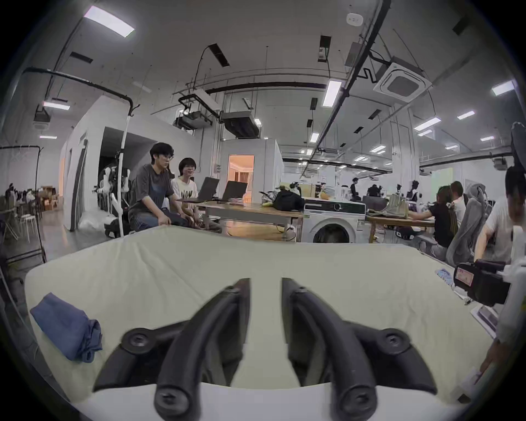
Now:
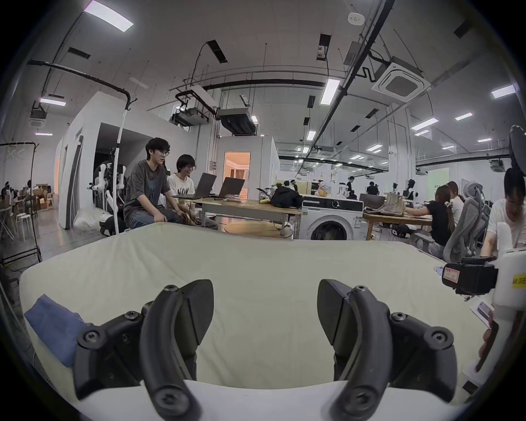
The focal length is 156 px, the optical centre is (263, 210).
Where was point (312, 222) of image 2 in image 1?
[314, 225]
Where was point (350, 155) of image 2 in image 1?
[354, 156]
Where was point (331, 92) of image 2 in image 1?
[333, 94]
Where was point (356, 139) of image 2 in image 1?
[359, 141]
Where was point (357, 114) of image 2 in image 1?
[360, 115]
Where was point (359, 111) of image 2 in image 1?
[362, 112]
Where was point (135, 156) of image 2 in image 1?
[139, 160]
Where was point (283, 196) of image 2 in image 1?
[285, 200]
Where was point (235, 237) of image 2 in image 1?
[237, 240]
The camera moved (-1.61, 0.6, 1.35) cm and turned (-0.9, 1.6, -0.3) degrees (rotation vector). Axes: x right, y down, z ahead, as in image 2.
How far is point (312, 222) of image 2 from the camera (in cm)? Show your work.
Same point in image 1: (314, 225)
Lens distortion: small
Corrected for the turn = (314, 225) rotated by (0.9, -1.6, 0.3) degrees = (309, 223)
Disparity in x = 309 - 312 = -3 px, too small to triangulate
Estimated depth ≈ 130.8 cm
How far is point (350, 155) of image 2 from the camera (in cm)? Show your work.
Same point in image 1: (354, 156)
Lens distortion: too large to triangulate
Estimated depth ≈ 745.5 cm
